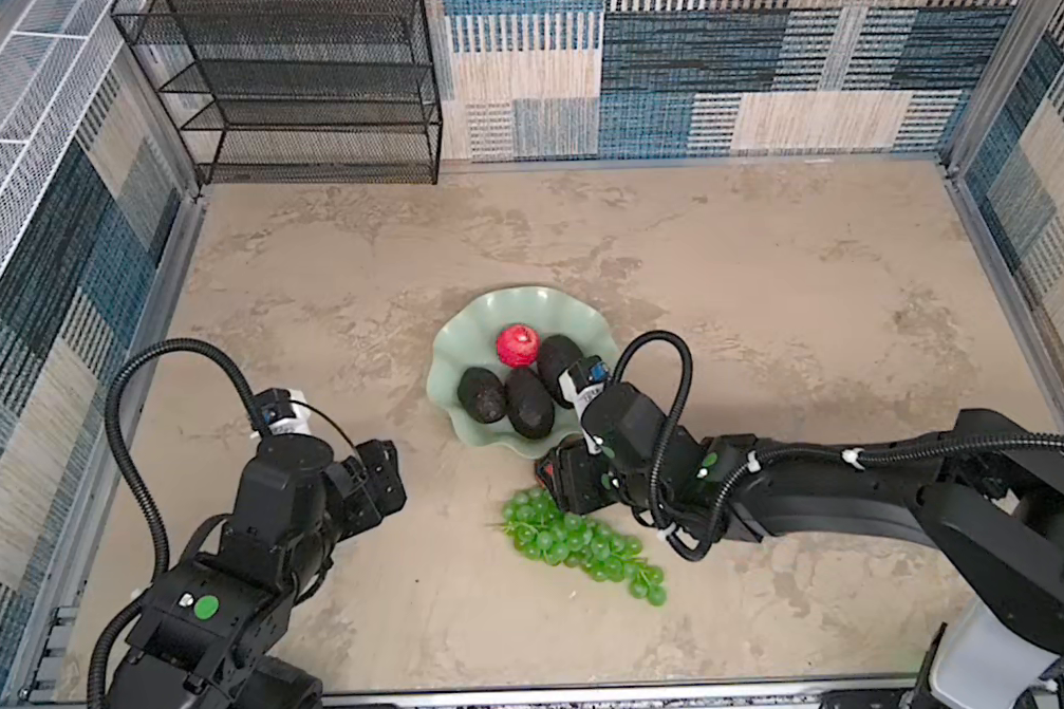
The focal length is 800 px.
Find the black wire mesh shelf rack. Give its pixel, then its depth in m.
(274, 63), 1.127 m
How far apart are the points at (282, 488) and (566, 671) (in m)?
0.404
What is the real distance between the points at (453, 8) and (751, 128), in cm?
48.9
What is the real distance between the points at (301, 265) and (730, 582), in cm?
69.7
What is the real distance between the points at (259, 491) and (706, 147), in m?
0.898
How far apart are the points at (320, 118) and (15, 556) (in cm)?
66.5
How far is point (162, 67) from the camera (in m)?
1.115
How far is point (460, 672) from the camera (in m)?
0.793
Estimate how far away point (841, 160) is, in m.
1.270
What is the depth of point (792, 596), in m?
0.836
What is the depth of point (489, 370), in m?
0.956
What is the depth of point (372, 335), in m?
1.043
